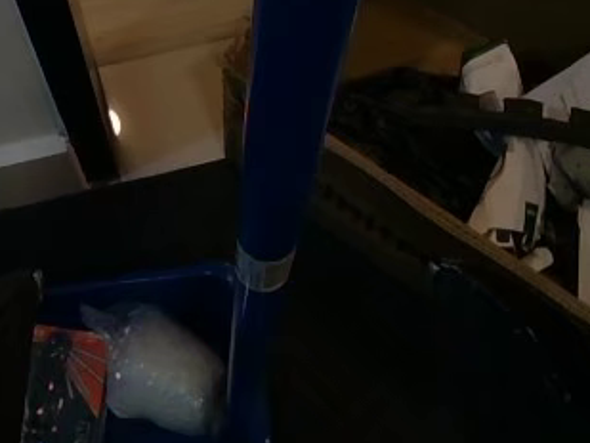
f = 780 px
Please determine whether the surface at [249, 243] is closer to the camera than the surface at [270, 27]. True or false?
False.
What distance is the surface at [188, 413] from the camera at (cm)?
Approximately 59.1 centimetres.
What's the distance from my viewpoint to the surface at [56, 367] (cm)?
About 60.6 centimetres from the camera.
Give the depth of the surface at [256, 115] relative to the camera. (in cm)
The surface at [256, 115] sits about 16.0 centimetres away.
